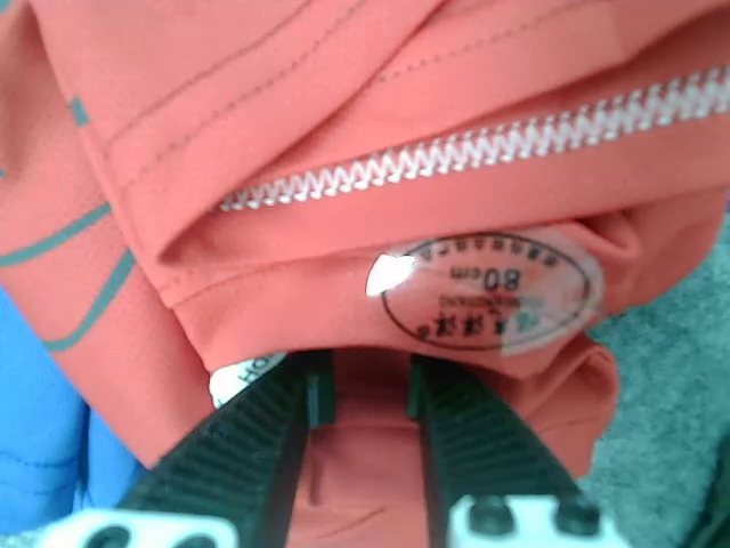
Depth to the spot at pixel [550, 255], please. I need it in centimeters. It's 8.5 centimeters away.
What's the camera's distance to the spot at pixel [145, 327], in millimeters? Depth: 104 millimeters.
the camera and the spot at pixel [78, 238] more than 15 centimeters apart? No.
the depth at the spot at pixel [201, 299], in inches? 3.8 inches or so.
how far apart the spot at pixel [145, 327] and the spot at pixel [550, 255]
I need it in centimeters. My estimate is 7.8 centimeters.
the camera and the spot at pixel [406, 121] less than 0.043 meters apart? No.
